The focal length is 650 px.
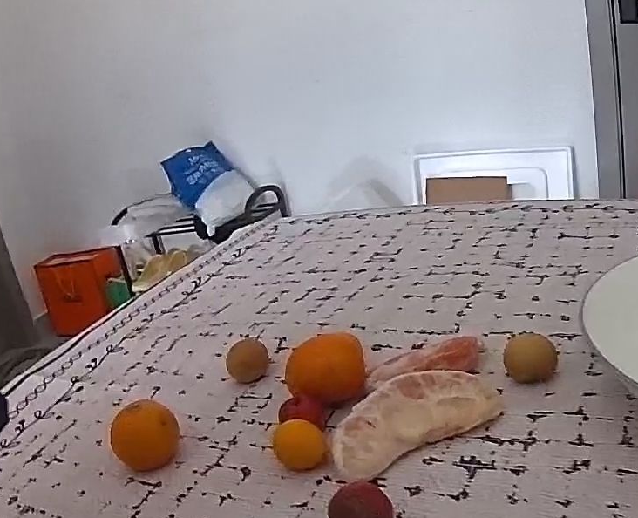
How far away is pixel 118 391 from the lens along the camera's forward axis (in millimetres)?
422

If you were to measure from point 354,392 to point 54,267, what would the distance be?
8.284ft

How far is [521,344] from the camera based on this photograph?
0.320 metres

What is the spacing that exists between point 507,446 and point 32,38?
2.702 metres

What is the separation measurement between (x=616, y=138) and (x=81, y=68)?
1.927m

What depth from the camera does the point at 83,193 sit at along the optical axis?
2.583m

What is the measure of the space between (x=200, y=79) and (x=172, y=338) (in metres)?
1.857

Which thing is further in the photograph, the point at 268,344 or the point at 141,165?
the point at 141,165

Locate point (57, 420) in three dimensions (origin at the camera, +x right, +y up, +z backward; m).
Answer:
(-0.181, -0.099, -0.406)

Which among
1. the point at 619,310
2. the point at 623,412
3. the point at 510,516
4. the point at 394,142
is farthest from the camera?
the point at 394,142

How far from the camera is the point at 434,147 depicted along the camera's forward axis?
1.897 m

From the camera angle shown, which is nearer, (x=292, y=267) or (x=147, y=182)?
(x=292, y=267)

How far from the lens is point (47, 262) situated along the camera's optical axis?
2.651m

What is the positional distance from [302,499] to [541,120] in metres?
1.650

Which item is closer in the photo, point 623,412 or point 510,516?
point 510,516

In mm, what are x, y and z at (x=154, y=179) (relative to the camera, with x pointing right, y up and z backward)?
(-625, 312, -2404)

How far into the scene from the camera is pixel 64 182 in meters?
2.612

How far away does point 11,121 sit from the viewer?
2632 mm

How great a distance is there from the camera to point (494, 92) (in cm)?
175.8

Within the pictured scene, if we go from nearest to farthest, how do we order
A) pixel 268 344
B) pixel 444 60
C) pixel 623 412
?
pixel 623 412
pixel 268 344
pixel 444 60

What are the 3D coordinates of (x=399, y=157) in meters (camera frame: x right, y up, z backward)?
(0.235, 0.310, -1.959)

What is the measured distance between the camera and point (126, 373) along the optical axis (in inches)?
17.48

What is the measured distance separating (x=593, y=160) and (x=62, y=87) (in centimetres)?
199.2
